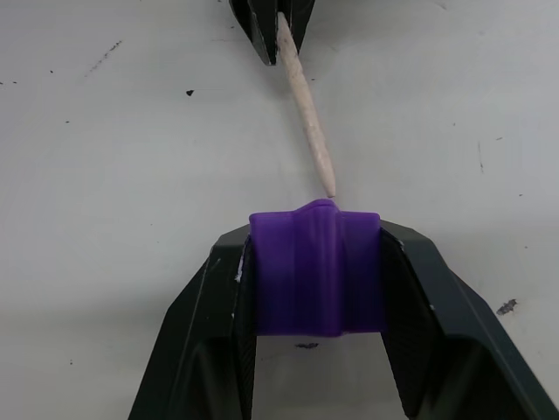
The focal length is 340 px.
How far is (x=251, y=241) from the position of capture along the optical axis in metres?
0.083

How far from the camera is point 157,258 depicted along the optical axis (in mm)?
99

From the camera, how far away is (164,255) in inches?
3.90

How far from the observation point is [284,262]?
80mm

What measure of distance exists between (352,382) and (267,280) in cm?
3.4

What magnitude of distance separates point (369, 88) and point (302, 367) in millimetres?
92

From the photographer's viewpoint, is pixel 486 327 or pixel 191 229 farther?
pixel 191 229

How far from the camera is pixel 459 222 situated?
0.349ft

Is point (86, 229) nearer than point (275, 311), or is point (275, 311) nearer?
point (275, 311)

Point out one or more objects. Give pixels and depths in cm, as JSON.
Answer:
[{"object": "purple block", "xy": [316, 270], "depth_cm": 7.7}]

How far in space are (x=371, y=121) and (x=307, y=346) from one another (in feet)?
0.243

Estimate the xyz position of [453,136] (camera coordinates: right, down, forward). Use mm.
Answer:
(60, -24, 116)

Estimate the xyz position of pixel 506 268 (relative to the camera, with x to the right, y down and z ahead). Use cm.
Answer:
(6.9, 1.9, 10.3)

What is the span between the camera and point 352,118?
114mm

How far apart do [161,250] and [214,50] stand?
7.2 centimetres

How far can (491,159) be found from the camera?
114 mm

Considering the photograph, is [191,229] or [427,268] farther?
[191,229]

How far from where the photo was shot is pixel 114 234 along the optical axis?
0.100 meters
